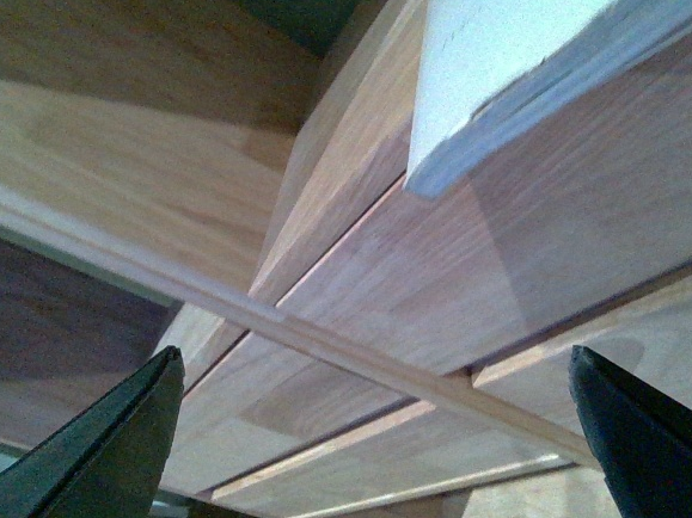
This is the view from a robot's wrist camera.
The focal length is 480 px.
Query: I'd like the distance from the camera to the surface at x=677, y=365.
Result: The depth is 11.7 inches.
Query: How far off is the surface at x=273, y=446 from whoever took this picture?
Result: The surface at x=273, y=446 sits about 20.8 inches away.
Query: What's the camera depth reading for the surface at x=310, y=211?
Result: It's about 9.7 inches away.
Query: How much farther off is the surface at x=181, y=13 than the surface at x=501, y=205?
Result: 7.7 inches behind.
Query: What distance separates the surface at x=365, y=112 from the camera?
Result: Roughly 9.3 inches from the viewpoint.
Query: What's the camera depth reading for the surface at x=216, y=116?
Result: Maybe 14.3 inches.
